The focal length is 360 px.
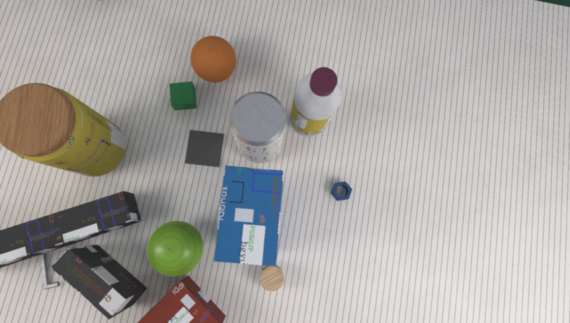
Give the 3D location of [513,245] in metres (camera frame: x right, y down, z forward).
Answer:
(0.334, 0.122, 0.521)

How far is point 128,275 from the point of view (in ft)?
1.56

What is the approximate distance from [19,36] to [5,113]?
0.813ft

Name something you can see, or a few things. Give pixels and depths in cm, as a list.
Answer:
- bottle (315, 102): 41.8 cm
- box (249, 216): 33.5 cm
- hex key (46, 274): 47.7 cm
- tile (204, 148): 52.1 cm

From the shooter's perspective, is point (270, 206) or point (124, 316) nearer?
point (270, 206)

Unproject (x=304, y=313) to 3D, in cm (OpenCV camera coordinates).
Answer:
(2.7, 20.9, 49.0)

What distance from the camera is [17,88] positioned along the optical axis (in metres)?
0.38

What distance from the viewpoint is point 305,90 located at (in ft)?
1.38

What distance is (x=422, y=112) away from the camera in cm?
55.1

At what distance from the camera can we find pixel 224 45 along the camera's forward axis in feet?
1.63

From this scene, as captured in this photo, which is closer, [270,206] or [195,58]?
[270,206]

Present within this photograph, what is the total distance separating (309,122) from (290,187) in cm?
10.9

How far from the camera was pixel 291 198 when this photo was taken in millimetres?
517

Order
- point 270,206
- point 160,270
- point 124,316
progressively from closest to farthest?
point 270,206 < point 160,270 < point 124,316

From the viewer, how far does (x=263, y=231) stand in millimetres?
333

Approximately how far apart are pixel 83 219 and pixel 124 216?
5.1cm

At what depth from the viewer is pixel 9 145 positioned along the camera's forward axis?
1.194 feet

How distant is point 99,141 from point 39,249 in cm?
16.0
